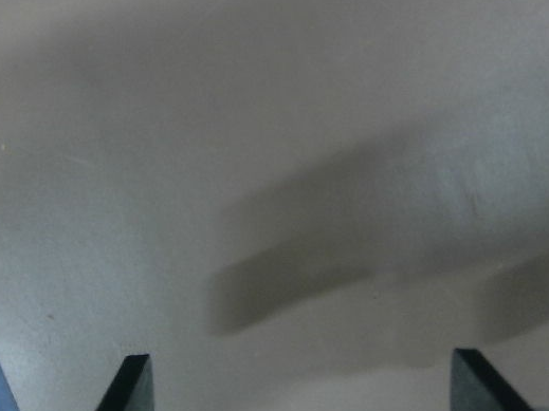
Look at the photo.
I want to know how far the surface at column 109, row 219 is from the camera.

6.5 inches

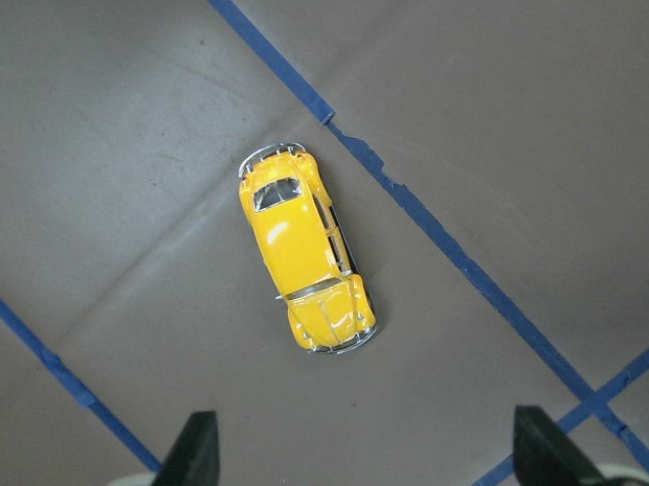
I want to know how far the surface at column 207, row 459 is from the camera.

5.2 inches

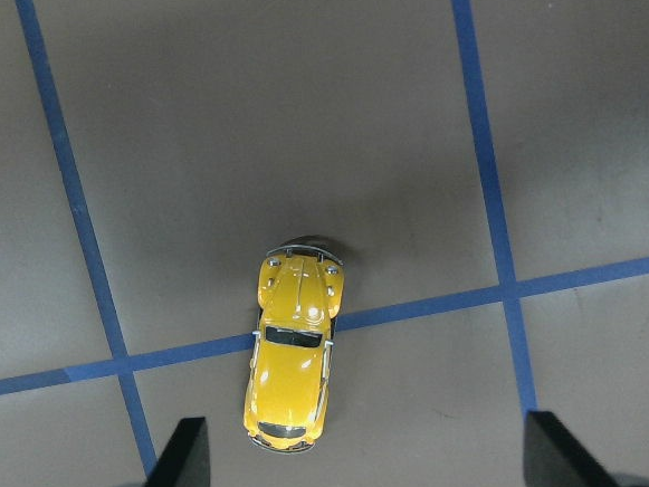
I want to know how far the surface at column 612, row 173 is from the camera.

11.6 inches

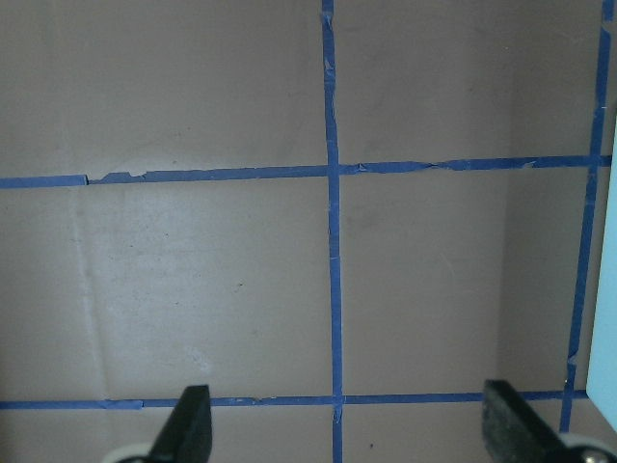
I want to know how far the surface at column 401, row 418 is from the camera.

18.6 inches

